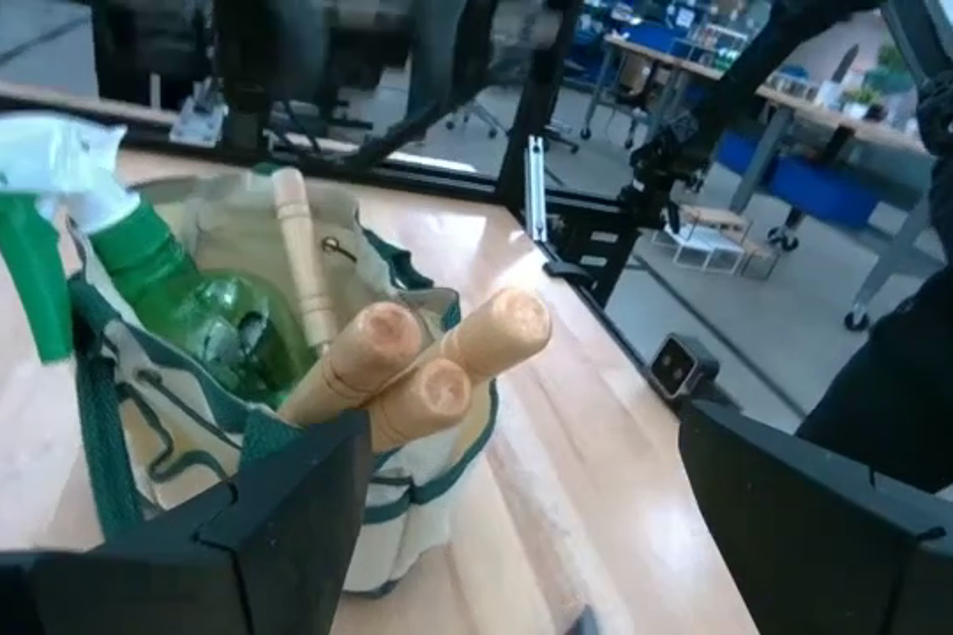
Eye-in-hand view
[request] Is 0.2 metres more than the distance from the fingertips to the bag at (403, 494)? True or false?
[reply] True.
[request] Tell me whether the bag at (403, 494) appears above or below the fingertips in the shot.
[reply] Below.
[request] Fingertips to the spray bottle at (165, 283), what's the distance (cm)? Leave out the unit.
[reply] 17.2
